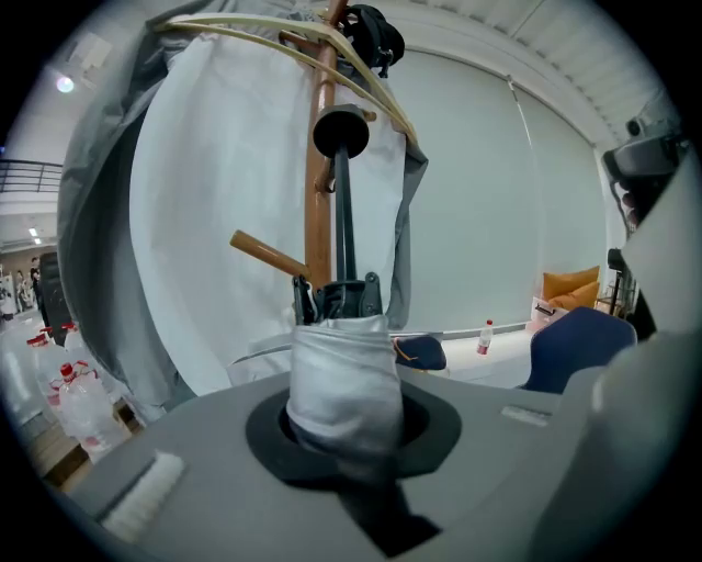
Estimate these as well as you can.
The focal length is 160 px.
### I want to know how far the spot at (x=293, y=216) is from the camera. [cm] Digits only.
21.2

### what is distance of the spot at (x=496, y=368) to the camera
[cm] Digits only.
65.1

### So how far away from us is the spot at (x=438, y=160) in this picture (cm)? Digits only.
71.5

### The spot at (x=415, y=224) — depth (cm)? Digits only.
77.3

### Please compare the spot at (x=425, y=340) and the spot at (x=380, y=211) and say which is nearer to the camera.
spot at (x=380, y=211)

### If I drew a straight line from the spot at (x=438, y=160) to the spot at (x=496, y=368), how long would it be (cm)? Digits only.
115.3

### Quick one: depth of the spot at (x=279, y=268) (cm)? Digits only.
16.8

